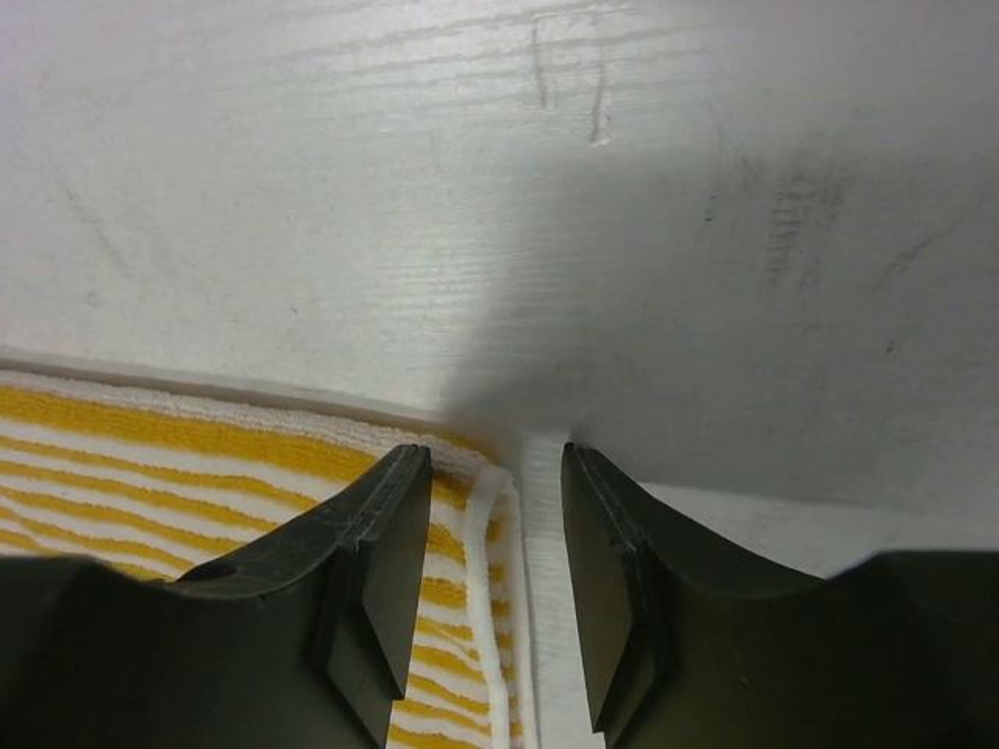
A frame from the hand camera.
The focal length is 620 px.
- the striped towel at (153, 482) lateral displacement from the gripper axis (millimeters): 104 left
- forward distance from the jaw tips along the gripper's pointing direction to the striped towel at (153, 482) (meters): 0.014
